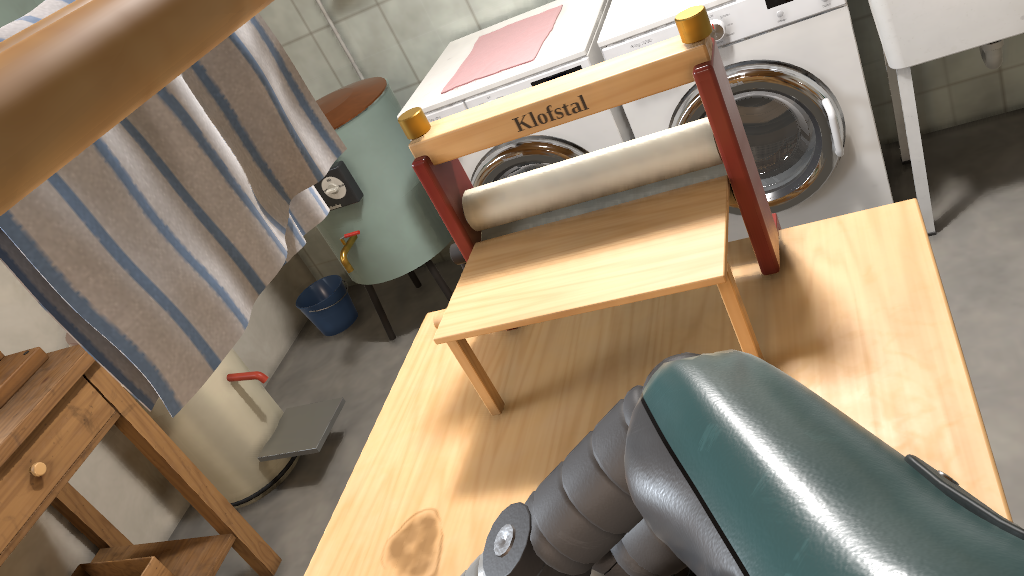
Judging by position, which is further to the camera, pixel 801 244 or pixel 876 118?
pixel 876 118

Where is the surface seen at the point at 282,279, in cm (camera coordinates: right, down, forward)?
(-98.0, -3.6, 352.4)

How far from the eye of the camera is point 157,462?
213.6cm

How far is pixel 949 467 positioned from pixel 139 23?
30.39 inches

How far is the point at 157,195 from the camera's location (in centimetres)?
66.3

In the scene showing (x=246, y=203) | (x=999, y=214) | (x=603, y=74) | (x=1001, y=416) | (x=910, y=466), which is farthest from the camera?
(x=999, y=214)

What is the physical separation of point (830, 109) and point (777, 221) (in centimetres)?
106.5

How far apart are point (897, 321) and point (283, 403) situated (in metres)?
2.598

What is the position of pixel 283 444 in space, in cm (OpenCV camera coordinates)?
(-72.3, 49.5, 261.3)

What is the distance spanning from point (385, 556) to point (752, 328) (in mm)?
498

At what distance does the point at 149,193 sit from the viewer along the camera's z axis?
65.4 cm

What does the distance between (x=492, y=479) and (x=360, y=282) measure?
202.5cm

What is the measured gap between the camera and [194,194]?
70.0 cm

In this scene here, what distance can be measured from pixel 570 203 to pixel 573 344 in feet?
0.638

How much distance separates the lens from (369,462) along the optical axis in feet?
3.685

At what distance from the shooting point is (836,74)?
207.9 centimetres

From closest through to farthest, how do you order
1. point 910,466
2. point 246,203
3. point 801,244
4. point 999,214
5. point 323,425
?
point 910,466 → point 246,203 → point 801,244 → point 999,214 → point 323,425

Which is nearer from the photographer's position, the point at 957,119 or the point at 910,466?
the point at 910,466

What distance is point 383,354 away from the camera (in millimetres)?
3095

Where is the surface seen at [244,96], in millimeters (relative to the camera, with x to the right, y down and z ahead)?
(-258, -185, 795)

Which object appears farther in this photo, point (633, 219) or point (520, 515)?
point (633, 219)

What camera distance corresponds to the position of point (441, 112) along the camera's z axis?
7.763ft

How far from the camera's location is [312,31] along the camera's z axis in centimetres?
296.9
